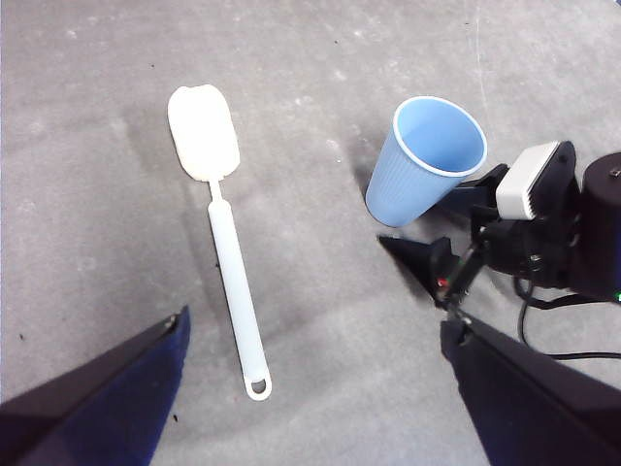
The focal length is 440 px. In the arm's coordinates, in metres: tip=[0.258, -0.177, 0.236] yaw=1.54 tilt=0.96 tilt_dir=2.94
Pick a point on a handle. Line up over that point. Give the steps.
Handle: at (255, 371)
Spot straight below the gripper: (247, 440)
Error right in the picture ≈ 0.002 m
Error up in the picture ≈ 0.045 m
Picture right, in the arm's axes = (cos(yaw), sin(yaw)) = (cos(1.54), sin(1.54)) = (0.031, 1.000)
Picture up, in the arm's axes = (-sin(yaw), cos(yaw)) = (-1.000, 0.031)
Move = error right * picture right + error up * picture up = 0.002 * (0.031, 1.000) + 0.045 * (-1.000, 0.031) = (-0.045, 0.003) m
Goal = tip + move = (0.258, -0.177) + (-0.045, 0.003) = (0.213, -0.174) m
Distance to move = sqrt((-0.045)^2 + 0.003^2) = 0.045 m
Lined up to begin with (within 0.02 m)? 0.045 >= 0.02, so no
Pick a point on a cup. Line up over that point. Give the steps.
Cup: at (434, 148)
Spot straight below the gripper: (247, 440)
Error right in the picture ≈ 0.150 m
Error up in the picture ≈ 0.246 m
Picture right, in the arm's axes = (cos(yaw), sin(yaw)) = (cos(1.54), sin(1.54)) = (0.031, 1.000)
Picture up, in the arm's axes = (-sin(yaw), cos(yaw)) = (-1.000, 0.031)
Move = error right * picture right + error up * picture up = 0.150 * (0.031, 1.000) + 0.246 * (-1.000, 0.031) = (-0.241, 0.158) m
Goal = tip + move = (0.258, -0.177) + (-0.241, 0.158) = (0.017, -0.019) m
Distance to move = sqrt((-0.241)^2 + 0.158^2) = 0.288 m
Lined up to begin with (within 0.02 m)? 0.288 >= 0.02, so no
